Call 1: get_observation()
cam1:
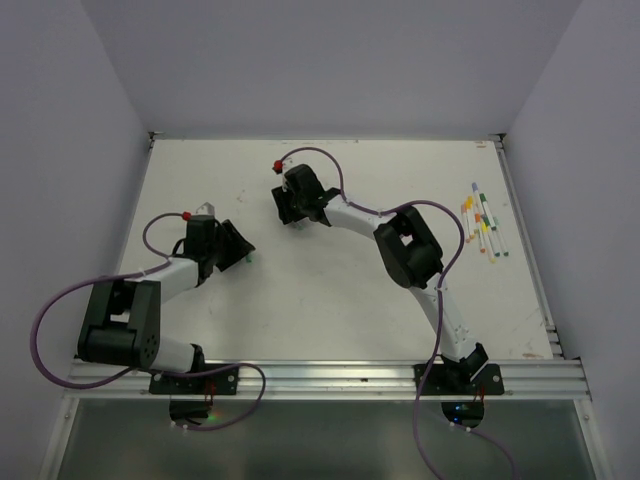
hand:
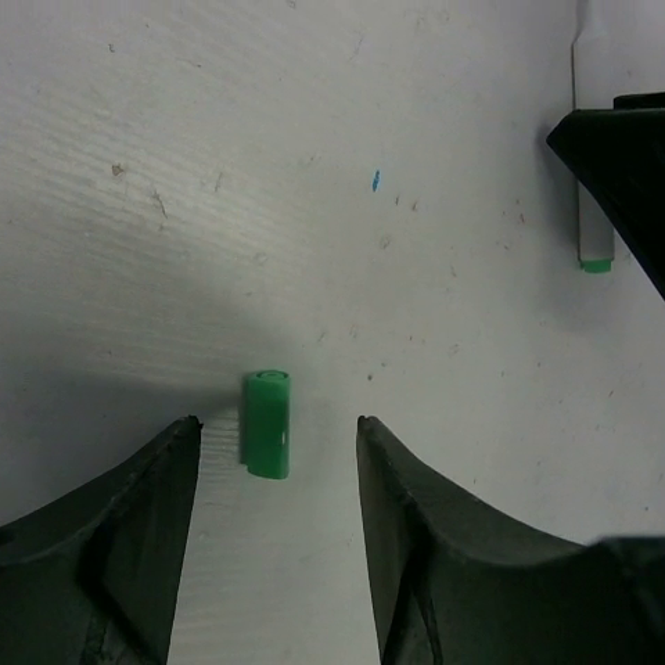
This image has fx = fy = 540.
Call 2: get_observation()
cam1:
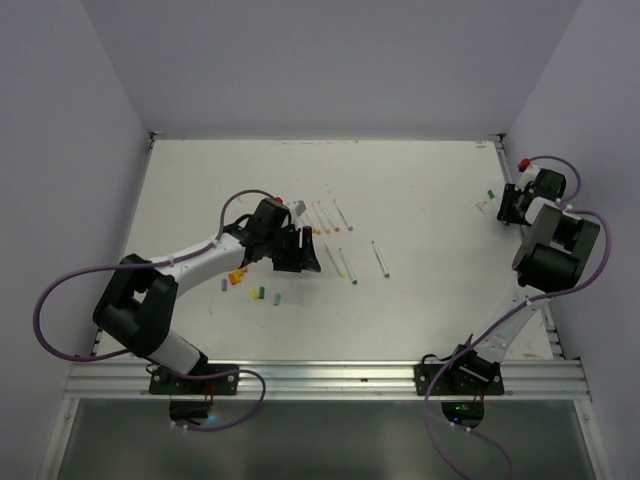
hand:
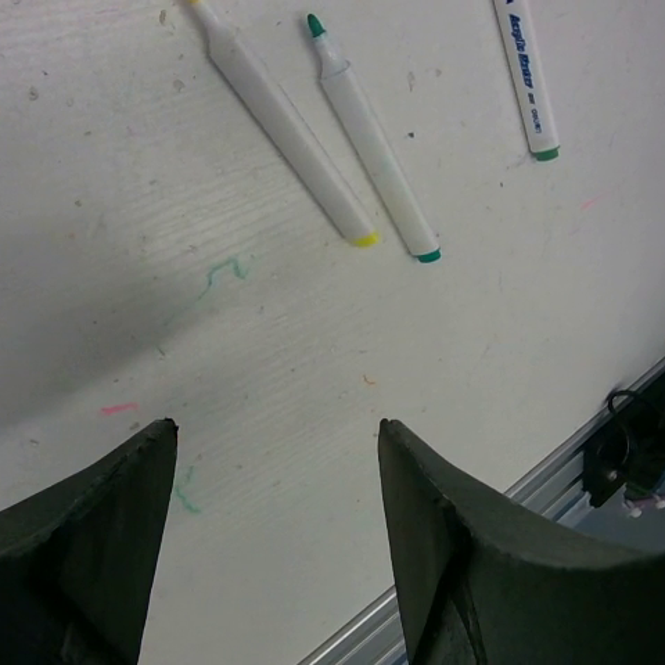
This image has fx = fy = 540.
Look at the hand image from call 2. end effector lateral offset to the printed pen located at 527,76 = 11 cm right
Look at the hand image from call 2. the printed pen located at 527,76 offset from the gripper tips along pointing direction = 17 cm
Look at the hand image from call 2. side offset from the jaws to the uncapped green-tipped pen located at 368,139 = 3 cm right
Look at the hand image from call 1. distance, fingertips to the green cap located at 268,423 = 1 cm
